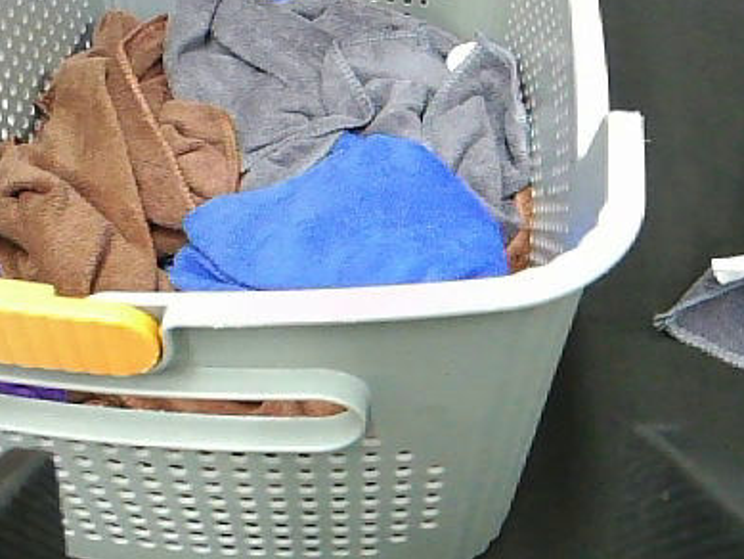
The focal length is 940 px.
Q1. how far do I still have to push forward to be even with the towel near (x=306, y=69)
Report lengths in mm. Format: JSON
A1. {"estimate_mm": 390}

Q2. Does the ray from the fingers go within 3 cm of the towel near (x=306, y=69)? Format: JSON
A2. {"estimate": true}

